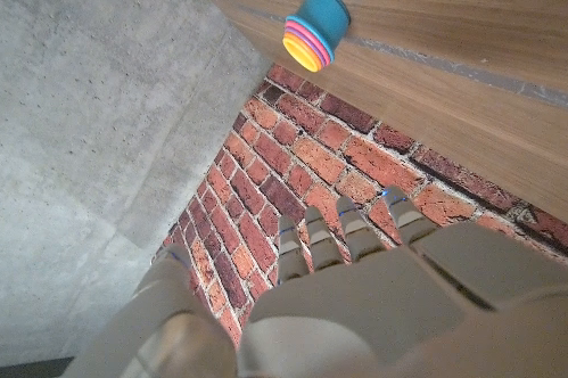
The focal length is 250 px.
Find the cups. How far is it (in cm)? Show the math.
Position in the image: (314, 31)
Edges: (297, 10), (336, 46)
Span in pixels = sqrt((336 - 297)^2 + (46 - 10)^2) = 53 px
True span ≈ 5.9 cm
Depth = focal length * true span / span in pixels = 250 * 5.9 / 53 = 27.8 cm
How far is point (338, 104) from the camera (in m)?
0.670
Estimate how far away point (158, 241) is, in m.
1.082
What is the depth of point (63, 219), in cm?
85.3
